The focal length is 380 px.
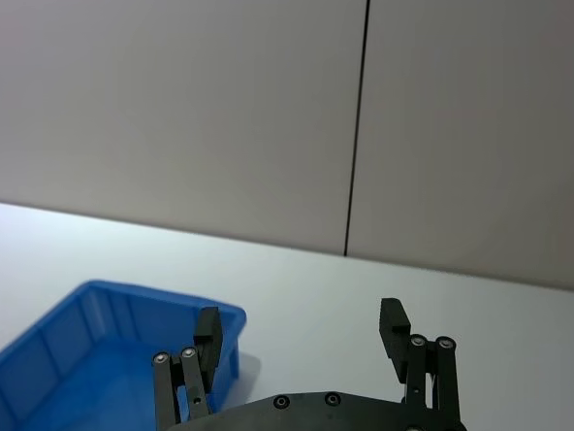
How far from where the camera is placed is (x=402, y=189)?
50.1cm

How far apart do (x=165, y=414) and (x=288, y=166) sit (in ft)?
1.413

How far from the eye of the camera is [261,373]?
0.379 metres

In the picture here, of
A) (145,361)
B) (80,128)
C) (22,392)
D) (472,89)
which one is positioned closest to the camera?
(22,392)

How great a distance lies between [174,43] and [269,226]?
28.5 cm

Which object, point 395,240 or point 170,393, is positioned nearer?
point 170,393

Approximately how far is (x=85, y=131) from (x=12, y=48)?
0.152 meters

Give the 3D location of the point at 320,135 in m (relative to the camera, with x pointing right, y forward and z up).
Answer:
(0.044, 0.501, 0.105)

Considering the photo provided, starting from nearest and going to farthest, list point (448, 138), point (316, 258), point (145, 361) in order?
point (145, 361) < point (448, 138) < point (316, 258)

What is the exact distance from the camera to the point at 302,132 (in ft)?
1.660

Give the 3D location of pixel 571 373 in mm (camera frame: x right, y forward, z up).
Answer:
(285, 376, -158)

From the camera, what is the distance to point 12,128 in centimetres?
63.4

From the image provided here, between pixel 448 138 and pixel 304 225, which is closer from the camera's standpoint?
pixel 448 138

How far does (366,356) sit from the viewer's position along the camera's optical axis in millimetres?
397

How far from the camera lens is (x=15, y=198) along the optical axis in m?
0.708

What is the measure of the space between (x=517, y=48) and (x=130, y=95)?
49.3 centimetres

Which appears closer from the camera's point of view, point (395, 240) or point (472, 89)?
point (472, 89)

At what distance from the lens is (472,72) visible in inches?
16.46

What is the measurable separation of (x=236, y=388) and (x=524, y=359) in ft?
0.975

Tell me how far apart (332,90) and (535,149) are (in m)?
0.246

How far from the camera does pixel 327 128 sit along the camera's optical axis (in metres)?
0.494

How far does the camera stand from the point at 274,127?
1.685 feet

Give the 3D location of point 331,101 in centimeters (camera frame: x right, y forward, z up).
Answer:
(5.5, 47.8, 14.3)
